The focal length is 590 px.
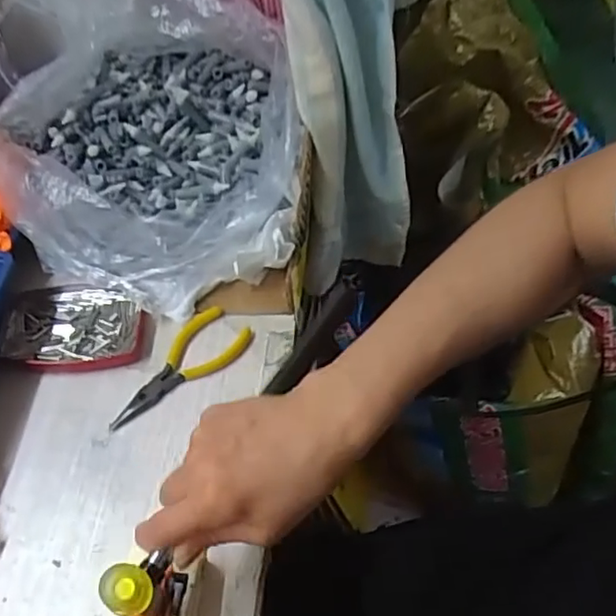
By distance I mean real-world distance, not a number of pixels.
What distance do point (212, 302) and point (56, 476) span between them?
18.6cm

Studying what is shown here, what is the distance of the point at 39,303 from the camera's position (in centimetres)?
49.1

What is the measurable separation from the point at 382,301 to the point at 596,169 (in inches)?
19.09

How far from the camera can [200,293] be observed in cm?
48.8

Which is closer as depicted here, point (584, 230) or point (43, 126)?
point (584, 230)

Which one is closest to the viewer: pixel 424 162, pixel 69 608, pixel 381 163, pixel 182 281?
pixel 69 608

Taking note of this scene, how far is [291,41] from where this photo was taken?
47.3cm

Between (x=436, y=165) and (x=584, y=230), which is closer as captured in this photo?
(x=584, y=230)

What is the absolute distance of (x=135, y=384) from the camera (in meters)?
0.44

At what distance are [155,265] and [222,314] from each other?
0.219 feet

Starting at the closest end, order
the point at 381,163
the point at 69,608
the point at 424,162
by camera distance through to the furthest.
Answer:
the point at 69,608
the point at 381,163
the point at 424,162

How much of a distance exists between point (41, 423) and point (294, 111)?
320mm

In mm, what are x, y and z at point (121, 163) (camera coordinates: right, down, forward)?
(-176, -133, 558)

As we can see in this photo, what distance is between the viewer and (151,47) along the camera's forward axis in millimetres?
576

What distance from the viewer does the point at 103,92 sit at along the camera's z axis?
583 millimetres

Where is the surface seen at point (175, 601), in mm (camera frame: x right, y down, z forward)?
(-76, 171, 316)

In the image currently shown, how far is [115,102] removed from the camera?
0.57 metres

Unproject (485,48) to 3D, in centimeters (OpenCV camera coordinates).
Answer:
(22.6, -33.8, 91.6)

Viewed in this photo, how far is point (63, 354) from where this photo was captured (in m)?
0.45

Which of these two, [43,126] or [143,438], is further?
[43,126]

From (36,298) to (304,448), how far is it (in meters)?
0.32

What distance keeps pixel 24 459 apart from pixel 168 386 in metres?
0.12

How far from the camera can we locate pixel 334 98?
489mm
